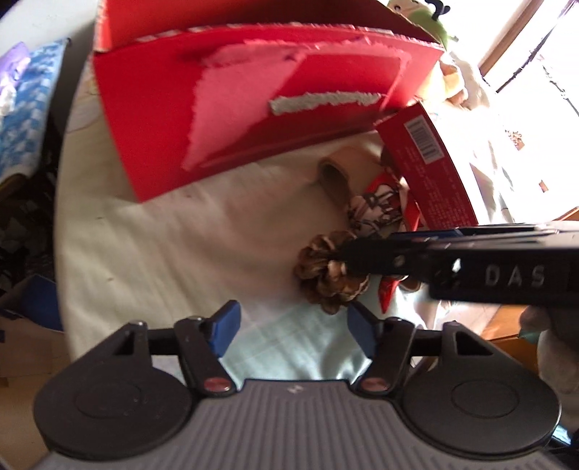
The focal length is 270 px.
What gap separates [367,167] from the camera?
195 mm

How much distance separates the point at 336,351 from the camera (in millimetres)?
176

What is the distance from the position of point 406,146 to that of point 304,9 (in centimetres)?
26.1

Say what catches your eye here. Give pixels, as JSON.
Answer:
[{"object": "tape roll", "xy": [335, 175]}]

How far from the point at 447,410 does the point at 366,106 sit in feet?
0.81

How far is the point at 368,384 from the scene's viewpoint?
0.06m

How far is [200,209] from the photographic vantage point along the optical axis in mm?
195

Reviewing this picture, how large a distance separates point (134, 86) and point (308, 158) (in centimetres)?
16.7

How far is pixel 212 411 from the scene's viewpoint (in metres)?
0.05

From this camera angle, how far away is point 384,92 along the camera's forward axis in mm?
216

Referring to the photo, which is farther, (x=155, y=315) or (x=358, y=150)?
(x=358, y=150)

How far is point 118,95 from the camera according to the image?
9.7cm

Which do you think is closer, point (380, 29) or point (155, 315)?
point (155, 315)

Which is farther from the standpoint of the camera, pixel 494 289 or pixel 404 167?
pixel 404 167

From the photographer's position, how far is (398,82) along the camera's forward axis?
0.21 meters

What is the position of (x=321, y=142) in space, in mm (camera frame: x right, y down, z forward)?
(22, -95, 247)

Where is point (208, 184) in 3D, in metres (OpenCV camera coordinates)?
(-0.072, -0.045, 0.205)

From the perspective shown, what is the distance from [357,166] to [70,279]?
235 mm
